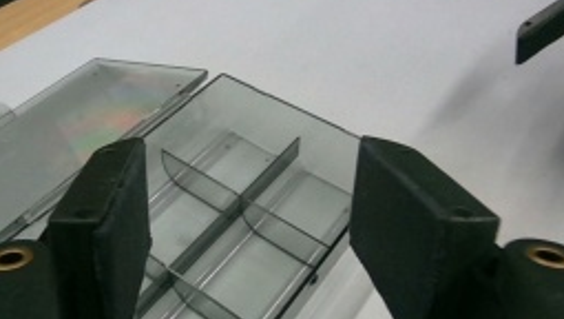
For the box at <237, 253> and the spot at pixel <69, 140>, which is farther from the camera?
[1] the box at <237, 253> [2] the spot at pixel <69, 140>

2

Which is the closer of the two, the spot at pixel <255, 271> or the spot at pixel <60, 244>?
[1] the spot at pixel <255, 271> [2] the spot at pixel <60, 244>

2

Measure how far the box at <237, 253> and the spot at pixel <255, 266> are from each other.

1.3 centimetres

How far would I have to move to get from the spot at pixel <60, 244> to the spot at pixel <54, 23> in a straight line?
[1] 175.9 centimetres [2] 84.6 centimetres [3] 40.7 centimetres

3

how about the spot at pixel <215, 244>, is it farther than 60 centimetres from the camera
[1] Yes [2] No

2

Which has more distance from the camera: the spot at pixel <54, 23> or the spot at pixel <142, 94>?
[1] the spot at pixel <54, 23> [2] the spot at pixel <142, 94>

1

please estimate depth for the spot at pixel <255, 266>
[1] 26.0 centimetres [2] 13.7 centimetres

1

